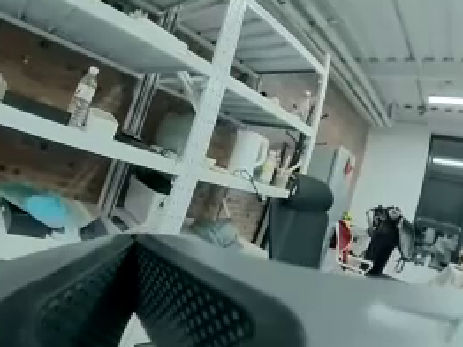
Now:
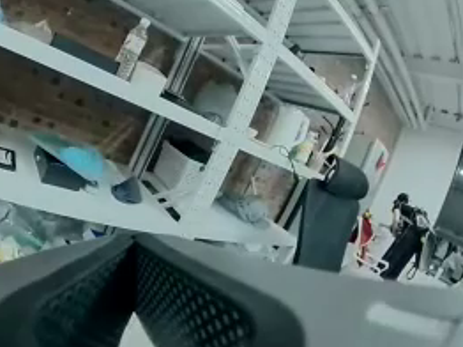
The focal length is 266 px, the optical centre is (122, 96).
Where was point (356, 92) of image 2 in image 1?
[313, 106]
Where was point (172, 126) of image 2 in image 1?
[131, 165]
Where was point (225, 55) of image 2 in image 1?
[181, 87]
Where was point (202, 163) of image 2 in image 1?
[164, 197]
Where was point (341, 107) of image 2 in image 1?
[298, 124]
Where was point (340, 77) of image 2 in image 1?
[295, 93]
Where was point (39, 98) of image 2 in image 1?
[2, 147]
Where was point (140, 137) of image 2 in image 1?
[107, 173]
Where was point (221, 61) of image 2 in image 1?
[178, 92]
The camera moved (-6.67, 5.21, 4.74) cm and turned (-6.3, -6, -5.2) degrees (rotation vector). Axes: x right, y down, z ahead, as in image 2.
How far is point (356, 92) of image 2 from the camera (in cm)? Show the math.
Same point in image 1: (313, 106)
Lens distortion: too large to triangulate
Depth by eye ≈ 131.6 cm
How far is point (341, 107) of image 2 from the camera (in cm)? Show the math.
Same point in image 1: (298, 124)
Lens distortion: too large to triangulate
Depth by eye ≈ 121.1 cm
